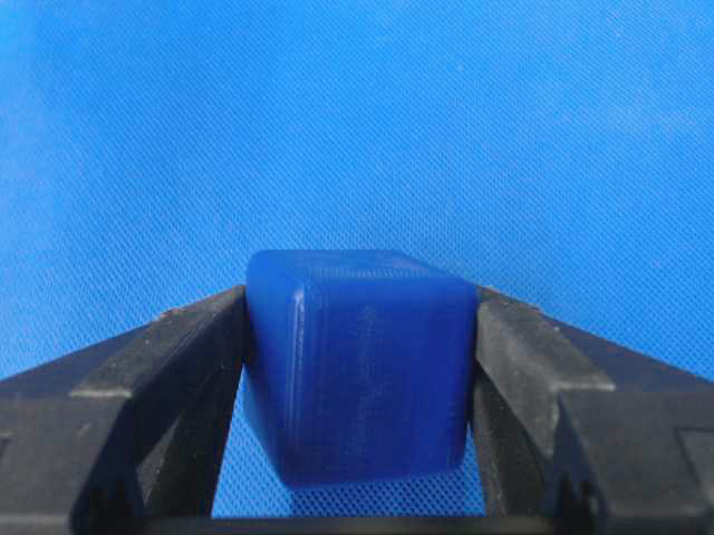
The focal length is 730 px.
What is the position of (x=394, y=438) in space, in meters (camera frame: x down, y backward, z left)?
(0.029, -0.129, -0.007)

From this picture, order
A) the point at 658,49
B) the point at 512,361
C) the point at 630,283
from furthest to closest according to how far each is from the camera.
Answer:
1. the point at 658,49
2. the point at 630,283
3. the point at 512,361

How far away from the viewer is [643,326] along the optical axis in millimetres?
182

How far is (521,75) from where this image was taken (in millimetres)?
209

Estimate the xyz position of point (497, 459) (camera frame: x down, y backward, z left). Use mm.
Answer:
(31, -123, -25)

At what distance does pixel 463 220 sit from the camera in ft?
0.633

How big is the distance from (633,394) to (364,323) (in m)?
0.048

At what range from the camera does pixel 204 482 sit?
0.426 ft

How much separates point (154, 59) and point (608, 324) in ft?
0.482

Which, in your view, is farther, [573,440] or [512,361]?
[512,361]

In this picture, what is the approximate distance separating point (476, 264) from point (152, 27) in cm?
12.0

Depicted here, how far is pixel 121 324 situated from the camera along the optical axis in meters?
0.185

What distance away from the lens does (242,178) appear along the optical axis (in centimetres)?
19.8

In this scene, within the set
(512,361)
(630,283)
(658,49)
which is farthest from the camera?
(658,49)

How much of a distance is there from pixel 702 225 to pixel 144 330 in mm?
147

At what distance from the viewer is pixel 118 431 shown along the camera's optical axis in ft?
0.279

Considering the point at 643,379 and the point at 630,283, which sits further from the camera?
the point at 630,283

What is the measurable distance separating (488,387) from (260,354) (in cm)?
4.2

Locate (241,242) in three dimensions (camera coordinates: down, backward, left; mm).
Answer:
(-9, -192, 29)

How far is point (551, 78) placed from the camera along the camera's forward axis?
208 mm

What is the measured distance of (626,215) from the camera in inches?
7.58

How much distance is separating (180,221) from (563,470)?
0.131m

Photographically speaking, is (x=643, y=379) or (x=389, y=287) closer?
(x=643, y=379)
